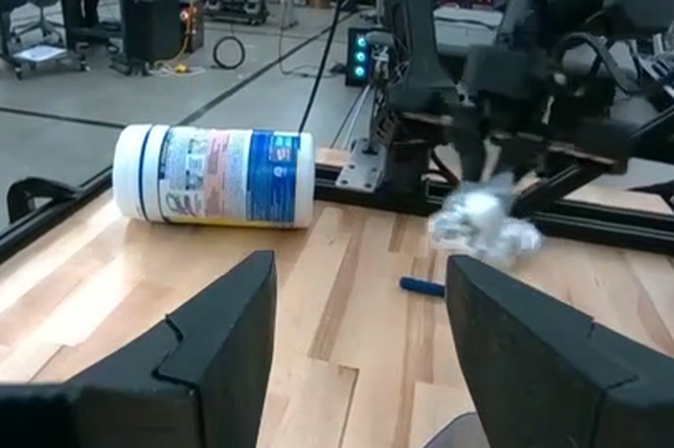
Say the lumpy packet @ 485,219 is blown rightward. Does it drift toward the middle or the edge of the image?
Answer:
The edge.
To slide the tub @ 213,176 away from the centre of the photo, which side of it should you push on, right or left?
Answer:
Right.
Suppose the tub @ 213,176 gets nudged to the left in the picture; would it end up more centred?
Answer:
No.
